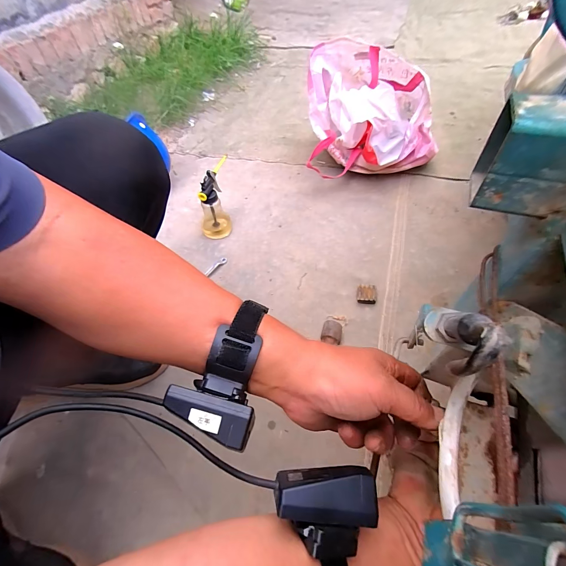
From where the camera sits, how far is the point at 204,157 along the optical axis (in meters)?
1.000

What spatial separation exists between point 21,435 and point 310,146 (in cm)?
100.5

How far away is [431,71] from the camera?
1.203 m

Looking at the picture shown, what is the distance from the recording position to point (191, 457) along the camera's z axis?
1.548 feet

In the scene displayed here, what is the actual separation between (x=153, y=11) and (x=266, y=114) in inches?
42.08

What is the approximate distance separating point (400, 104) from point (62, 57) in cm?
133.2

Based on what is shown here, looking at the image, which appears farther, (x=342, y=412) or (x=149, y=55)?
(x=149, y=55)

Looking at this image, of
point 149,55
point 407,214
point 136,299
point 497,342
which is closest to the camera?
point 497,342

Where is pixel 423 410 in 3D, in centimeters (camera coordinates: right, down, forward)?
(10.6, 9.7, 21.6)

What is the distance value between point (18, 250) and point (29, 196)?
0.035 metres

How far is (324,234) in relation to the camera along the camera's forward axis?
0.741m

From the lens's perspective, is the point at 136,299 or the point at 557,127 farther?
the point at 136,299

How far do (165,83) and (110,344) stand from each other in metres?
1.498

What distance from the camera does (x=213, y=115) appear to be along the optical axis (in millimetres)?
1169

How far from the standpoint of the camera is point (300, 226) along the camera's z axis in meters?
0.765

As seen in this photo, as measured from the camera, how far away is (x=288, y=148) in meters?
0.969

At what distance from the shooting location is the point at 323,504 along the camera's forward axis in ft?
0.633

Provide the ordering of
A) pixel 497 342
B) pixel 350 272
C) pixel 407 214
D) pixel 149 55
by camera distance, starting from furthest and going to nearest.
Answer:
1. pixel 149 55
2. pixel 407 214
3. pixel 350 272
4. pixel 497 342

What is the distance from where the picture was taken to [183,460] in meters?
0.469

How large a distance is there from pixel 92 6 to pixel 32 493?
1.863 meters

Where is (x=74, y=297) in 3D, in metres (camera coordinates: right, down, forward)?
(-0.144, 0.010, 0.198)

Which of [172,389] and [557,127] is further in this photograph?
[172,389]

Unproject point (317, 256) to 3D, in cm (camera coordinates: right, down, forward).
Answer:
(8.4, -6.4, 69.8)
